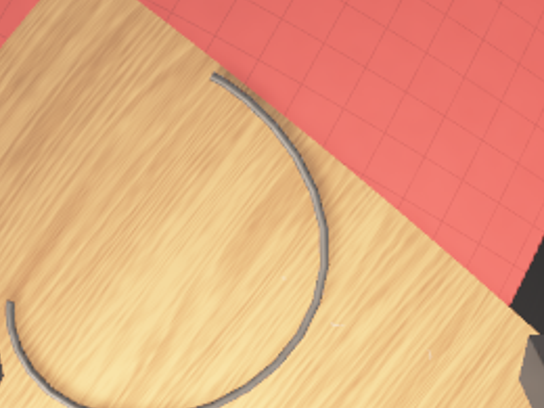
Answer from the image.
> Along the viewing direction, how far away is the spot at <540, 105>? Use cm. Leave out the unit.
45.6
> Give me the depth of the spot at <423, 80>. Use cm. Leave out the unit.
44.3
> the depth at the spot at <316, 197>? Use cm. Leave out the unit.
42.6
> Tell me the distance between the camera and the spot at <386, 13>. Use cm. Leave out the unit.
43.9
